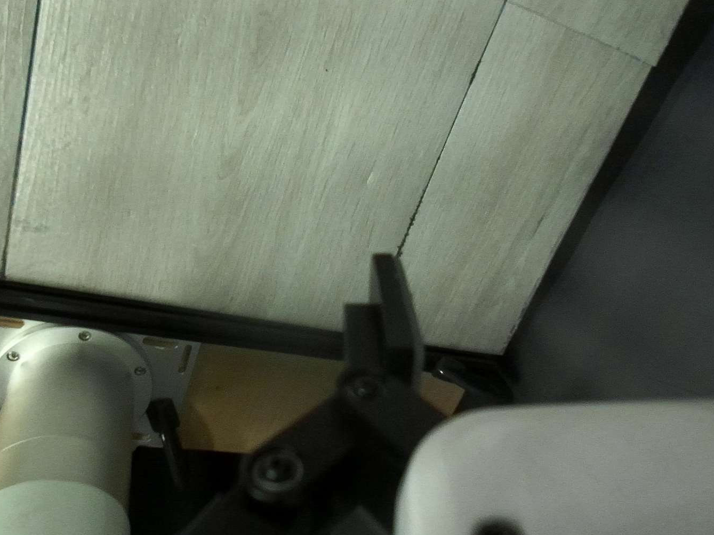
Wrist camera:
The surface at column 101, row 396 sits 0.395 m from the camera.
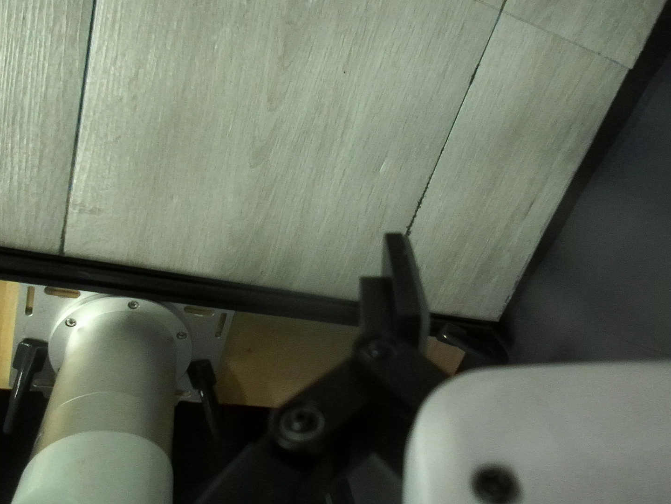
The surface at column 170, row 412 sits 0.390 m from the camera.
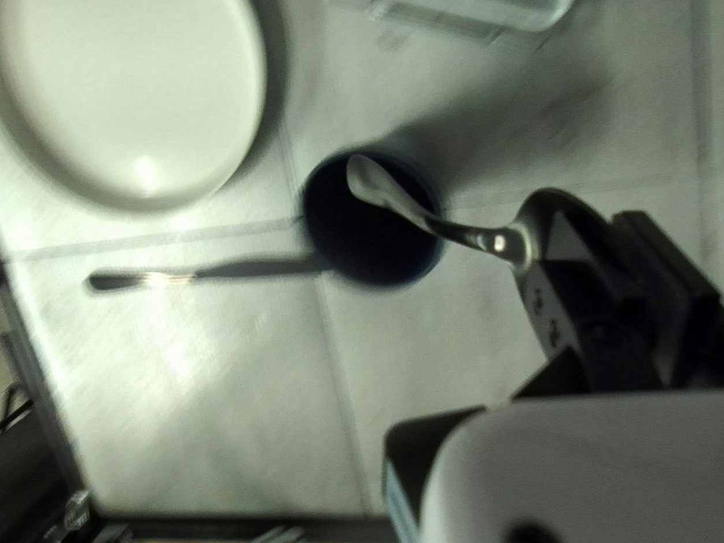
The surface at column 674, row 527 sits 0.069 m from the camera.
